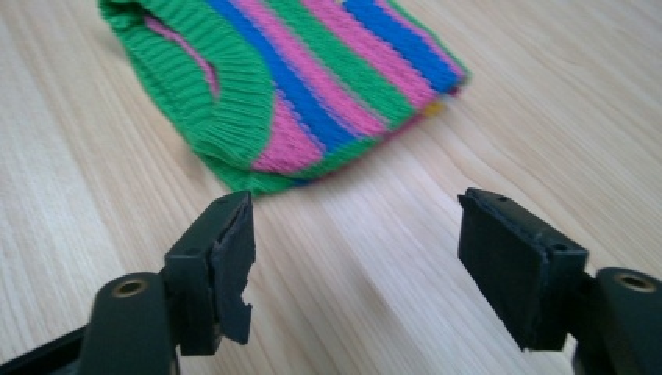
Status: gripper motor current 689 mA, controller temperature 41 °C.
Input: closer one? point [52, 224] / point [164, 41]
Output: point [52, 224]
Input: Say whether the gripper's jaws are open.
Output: Yes, they are open.
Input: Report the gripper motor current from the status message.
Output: 689 mA
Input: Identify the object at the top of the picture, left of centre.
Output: It is a striped knitted garment.
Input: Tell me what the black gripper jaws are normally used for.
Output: They are used for grasping and holding objects.
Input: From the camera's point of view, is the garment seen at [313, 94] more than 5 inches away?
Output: Yes.
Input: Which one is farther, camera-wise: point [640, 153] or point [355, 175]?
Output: point [640, 153]
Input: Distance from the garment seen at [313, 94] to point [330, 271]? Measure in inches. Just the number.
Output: 3.5
